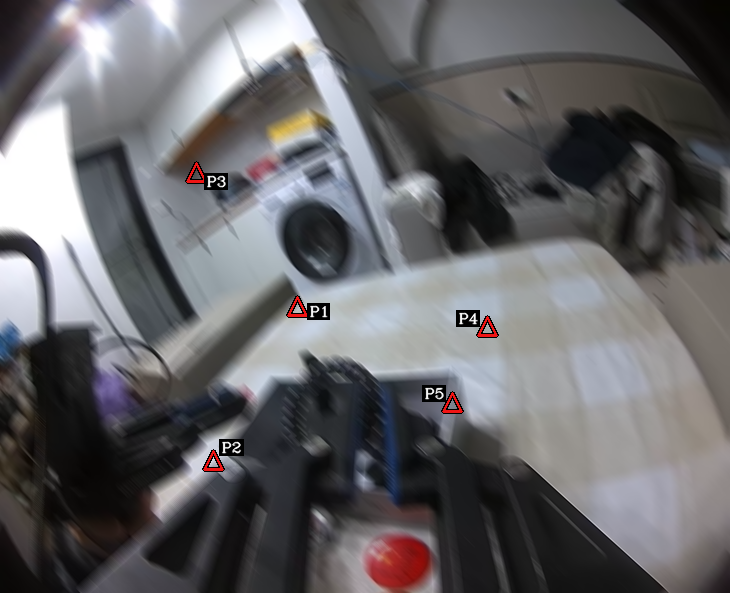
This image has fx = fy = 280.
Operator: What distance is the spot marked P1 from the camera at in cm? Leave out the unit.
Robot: 64.6
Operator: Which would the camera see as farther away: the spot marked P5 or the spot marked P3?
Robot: spot marked P3
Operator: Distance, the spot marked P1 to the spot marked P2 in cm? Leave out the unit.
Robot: 42.2
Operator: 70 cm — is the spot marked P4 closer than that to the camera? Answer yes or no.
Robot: Yes
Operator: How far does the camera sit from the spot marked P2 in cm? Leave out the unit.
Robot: 27.8
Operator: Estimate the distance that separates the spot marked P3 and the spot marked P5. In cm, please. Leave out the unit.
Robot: 302.8
